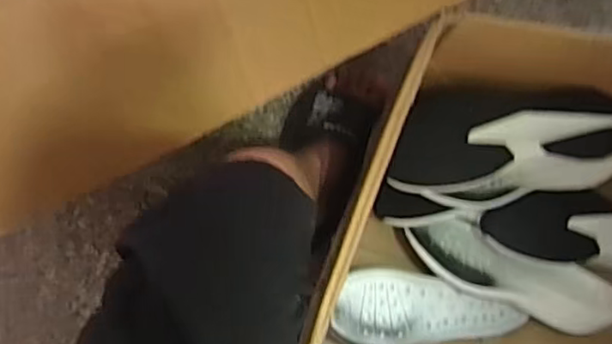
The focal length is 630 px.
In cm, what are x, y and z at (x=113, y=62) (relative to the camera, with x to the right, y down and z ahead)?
(-15.9, -8.8, 53.6)

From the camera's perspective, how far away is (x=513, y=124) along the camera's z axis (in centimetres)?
78.9

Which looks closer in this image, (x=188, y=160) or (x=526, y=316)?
(x=188, y=160)

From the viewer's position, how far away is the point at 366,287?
865 millimetres

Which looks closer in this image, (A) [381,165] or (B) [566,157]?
(A) [381,165]

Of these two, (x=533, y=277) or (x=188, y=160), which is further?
(x=533, y=277)

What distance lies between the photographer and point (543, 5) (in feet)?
3.496

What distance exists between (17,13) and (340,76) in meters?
0.527

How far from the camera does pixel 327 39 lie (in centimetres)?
60.9

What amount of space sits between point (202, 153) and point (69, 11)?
16.5 cm

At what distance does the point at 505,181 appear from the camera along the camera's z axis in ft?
2.699

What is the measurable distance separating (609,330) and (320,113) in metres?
0.509

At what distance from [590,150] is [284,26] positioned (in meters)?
0.455

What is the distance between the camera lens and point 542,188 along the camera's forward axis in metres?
0.829

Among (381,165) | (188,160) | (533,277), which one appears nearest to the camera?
(188,160)

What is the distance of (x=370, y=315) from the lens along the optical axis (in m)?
0.859

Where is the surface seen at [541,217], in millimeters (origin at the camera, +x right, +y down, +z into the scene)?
(321, 65, 855)

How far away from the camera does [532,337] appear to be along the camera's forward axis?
894mm

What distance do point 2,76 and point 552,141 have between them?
0.614m

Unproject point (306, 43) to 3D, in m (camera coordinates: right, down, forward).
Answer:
(0.001, -0.115, 0.600)

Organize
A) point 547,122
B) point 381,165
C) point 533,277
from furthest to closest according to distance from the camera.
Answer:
point 533,277 → point 547,122 → point 381,165

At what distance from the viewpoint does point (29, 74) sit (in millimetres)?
513

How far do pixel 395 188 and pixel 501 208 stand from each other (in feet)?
0.515
